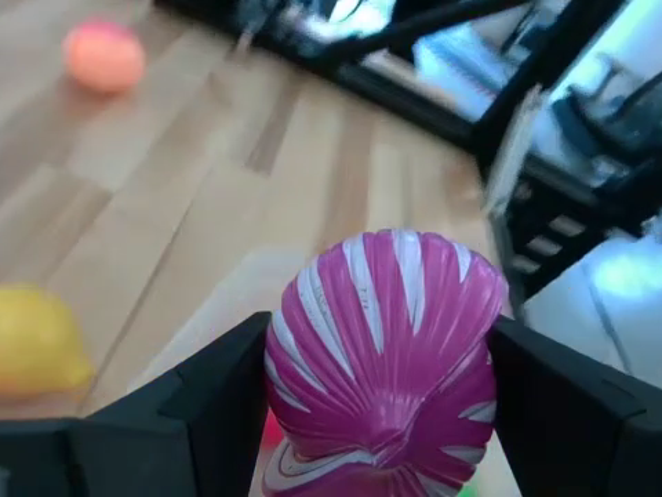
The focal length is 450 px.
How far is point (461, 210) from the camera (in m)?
0.465
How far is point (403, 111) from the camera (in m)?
0.541
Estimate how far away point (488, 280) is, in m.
0.081
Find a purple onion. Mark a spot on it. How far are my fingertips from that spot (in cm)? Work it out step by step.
Where the fingertips would meet: pixel (371, 331), depth: about 11.0 cm
Purple onion: pixel (388, 344), depth: about 7.2 cm
Ahead = object depth - fingertip depth = 7.2 - 11.0 = -3.8 cm
Right of the fingertips: about -0.1 cm
Down from the fingertips: about -0.4 cm
Total distance = sqrt(ahead^2 + right^2 + down^2) = sqrt((-3.8)^2 + (-0.1)^2 + (-0.4)^2) = 3.8 cm
